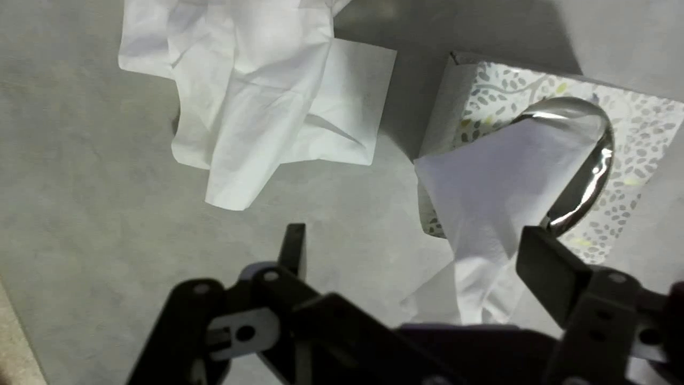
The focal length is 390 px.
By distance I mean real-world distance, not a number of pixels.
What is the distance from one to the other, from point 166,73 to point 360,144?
0.193 meters

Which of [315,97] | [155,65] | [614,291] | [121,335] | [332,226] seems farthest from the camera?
[121,335]

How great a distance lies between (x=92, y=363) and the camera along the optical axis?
57.0cm

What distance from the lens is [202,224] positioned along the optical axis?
444mm

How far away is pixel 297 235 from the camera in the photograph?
0.141 meters

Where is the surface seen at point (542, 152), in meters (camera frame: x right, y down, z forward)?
(0.102, -0.021, 0.200)

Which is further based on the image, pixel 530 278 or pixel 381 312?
pixel 381 312

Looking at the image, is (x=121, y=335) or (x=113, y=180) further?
(x=121, y=335)

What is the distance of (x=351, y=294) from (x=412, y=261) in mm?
83

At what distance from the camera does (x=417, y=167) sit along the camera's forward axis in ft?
0.748

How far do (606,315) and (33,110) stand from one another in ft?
1.733

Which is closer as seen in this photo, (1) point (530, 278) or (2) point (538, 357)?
(2) point (538, 357)

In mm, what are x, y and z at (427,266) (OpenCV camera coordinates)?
(90, 76, 415)

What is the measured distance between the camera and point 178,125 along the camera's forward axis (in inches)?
14.66

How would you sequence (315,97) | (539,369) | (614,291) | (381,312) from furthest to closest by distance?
(381,312)
(315,97)
(614,291)
(539,369)

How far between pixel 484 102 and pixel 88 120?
0.401m

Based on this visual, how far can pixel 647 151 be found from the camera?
8.45 inches

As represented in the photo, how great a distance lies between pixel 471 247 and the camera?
16.4 centimetres

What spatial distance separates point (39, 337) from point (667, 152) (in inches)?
31.04

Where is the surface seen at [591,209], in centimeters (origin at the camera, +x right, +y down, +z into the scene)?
(14.6, 0.9, 23.0)

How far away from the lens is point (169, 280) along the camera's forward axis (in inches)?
19.05

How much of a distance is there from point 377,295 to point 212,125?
25.1cm

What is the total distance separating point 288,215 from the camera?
42.0 centimetres
